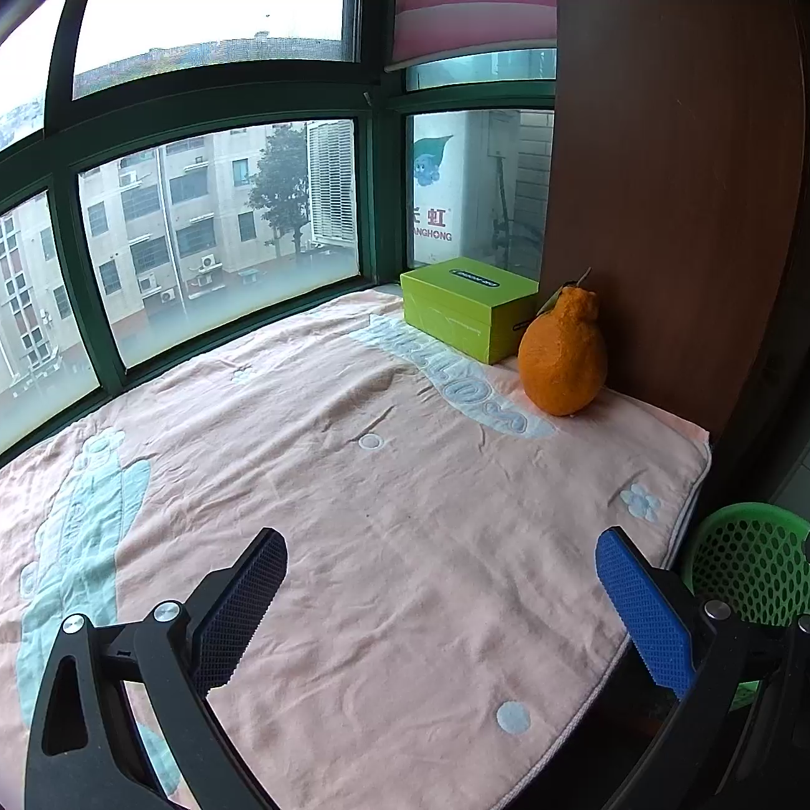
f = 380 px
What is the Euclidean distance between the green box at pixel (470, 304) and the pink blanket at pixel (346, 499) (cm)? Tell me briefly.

My estimate is 30.9 cm.

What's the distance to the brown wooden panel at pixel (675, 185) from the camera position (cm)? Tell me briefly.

Somewhere near 29.3 cm.

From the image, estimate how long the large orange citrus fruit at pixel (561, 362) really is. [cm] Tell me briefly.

14.1 cm or so.

